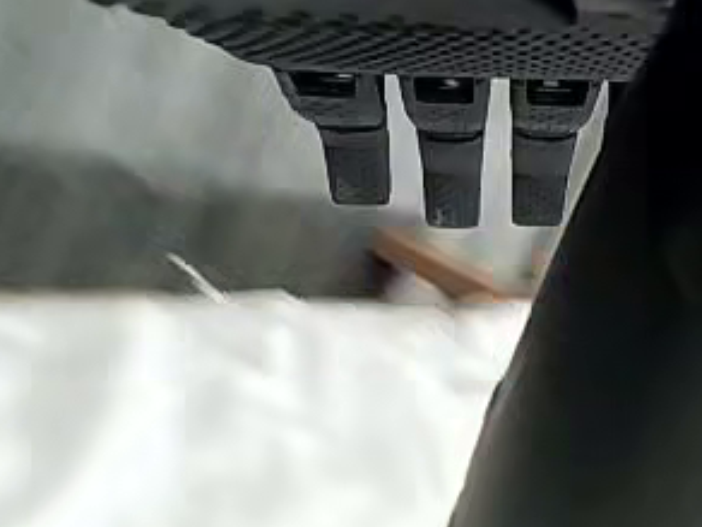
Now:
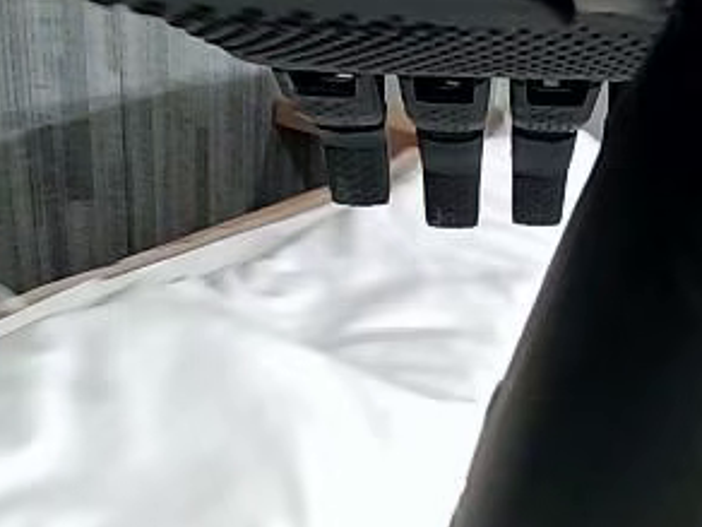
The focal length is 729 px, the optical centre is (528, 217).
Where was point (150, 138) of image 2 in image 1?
[255, 224]
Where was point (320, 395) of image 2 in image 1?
[443, 450]
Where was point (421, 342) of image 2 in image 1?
hidden
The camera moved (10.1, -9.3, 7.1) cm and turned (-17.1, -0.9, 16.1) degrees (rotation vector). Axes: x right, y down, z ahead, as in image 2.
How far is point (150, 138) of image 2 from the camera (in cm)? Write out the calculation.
Match in image 1: (255, 224)
Lens distortion: small
With the camera's turn undone = (255, 224) rotated by (17.1, 0.9, -16.1) degrees = (243, 82)
Disparity in x = 243 - 150 = 93 px
Pixels from centre = 243 - 528 = -285 px
Depth = (focal length · move right - pixels from centre · move ahead) / disparity = (729 · 10.1 - (-285) · 7.1) / 93 = (7362.9 - (-2023.5)) / 93 = 9386.4 / 93 = 100.9 cm
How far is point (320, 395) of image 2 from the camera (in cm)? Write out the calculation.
Match in image 1: (443, 450)
Lens distortion: small
With the camera's turn undone = (443, 450) rotated by (17.1, 0.9, -16.1) degrees = (493, 239)
Disparity in x = 493 - 320 = 173 px
Pixels from centre = 493 - 528 = -35 px
Depth = (focal length · move right - pixels from centre · move ahead) / disparity = (729 · 10.1 - (-35) · 7.1) / 173 = (7362.9 - (-248.5)) / 173 = 7611.4 / 173 = 44.0 cm
